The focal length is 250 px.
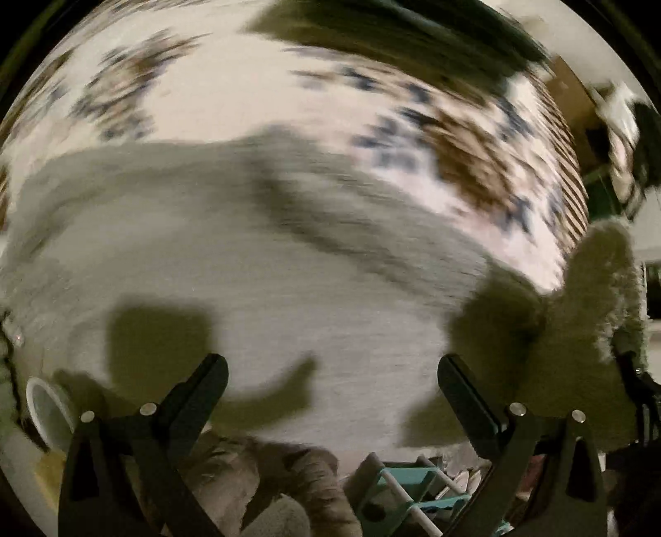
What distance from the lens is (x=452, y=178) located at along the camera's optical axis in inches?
10.46

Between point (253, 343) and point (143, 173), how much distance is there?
18.4cm

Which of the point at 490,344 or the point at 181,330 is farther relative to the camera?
the point at 490,344

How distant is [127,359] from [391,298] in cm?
24.5

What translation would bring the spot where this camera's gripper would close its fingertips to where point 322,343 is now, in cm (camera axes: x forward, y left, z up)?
(7.1, 0.5, -2.0)

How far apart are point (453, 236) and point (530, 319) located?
0.171 metres

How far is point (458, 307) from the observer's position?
22.7 cm

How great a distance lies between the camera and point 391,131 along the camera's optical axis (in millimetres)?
250

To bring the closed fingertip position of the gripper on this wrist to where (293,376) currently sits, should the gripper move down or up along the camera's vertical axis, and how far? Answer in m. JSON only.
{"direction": "down", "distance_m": 0.048}

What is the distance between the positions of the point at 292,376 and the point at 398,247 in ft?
0.456

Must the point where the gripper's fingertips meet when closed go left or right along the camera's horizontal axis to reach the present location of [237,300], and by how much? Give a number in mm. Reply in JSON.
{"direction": "left", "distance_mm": 72}

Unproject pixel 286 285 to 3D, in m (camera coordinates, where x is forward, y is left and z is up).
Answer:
(0.199, 0.033, -0.008)

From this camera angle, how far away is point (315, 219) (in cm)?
19.9

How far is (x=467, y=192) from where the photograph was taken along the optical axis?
27.0cm

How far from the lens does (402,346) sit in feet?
0.700

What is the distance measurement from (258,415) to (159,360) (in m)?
0.098

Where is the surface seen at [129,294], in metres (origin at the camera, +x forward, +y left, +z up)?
(0.171, 0.175, -0.016)

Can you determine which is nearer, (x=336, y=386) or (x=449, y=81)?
(x=336, y=386)

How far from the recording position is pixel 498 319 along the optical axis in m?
0.243

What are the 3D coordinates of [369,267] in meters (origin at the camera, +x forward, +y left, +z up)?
(0.207, -0.034, 0.007)

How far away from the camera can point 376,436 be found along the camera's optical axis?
0.681 feet

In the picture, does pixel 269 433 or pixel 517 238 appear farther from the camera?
pixel 517 238

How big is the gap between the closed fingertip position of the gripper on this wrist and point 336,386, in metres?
0.093

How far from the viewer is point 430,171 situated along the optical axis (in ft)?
0.849

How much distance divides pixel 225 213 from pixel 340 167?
10.3 centimetres
